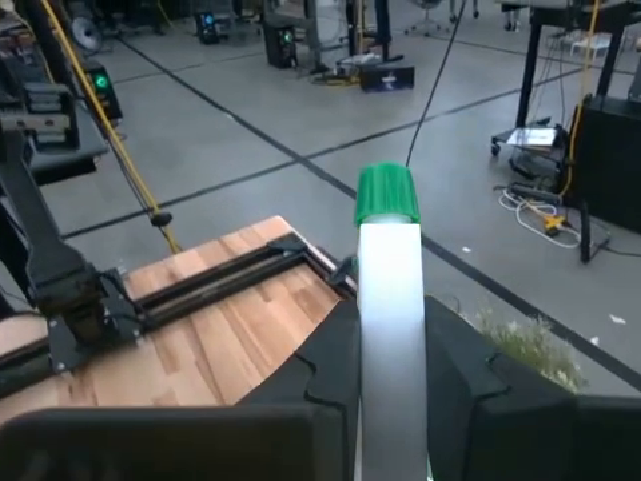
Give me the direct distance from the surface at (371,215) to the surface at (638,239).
approx. 8ft
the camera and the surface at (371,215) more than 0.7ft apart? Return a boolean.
false
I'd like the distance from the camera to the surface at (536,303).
approx. 6ft
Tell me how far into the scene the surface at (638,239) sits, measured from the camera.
approx. 7ft
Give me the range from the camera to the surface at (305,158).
approx. 11ft
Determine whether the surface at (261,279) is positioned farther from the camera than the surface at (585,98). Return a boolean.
false
